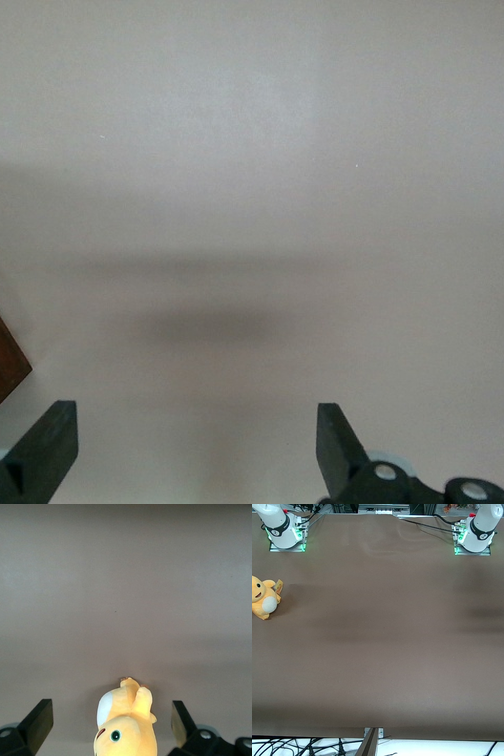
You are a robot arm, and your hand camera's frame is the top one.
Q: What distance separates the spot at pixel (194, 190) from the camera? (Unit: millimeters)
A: 540 mm
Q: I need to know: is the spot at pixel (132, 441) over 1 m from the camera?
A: No
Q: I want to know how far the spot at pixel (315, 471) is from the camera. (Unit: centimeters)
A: 65.6 cm
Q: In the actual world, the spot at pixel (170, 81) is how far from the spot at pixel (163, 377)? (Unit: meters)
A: 0.412 m
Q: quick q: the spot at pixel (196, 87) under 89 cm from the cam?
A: Yes
